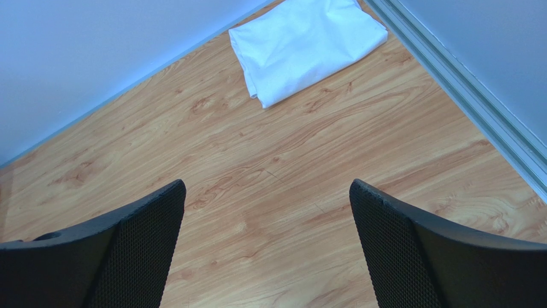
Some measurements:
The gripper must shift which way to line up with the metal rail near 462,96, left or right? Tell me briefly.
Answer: Pretty sure it's right.
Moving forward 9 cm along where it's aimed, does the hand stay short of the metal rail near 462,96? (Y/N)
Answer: Y
